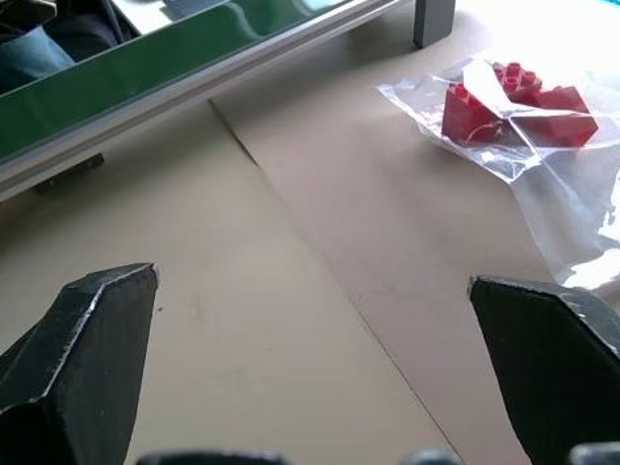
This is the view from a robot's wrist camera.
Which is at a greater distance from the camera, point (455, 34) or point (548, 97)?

The more distant is point (455, 34).

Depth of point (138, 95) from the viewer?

Depth: 0.331 m.

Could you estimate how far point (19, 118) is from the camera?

That's 0.309 m.

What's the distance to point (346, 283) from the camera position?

0.287 m.

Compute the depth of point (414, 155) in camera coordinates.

Approximately 0.356 m.

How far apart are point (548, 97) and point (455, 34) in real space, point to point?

That's roughly 0.156 m.

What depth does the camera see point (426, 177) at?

Approximately 0.339 m.

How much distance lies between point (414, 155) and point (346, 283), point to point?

About 0.116 m, straight-line.

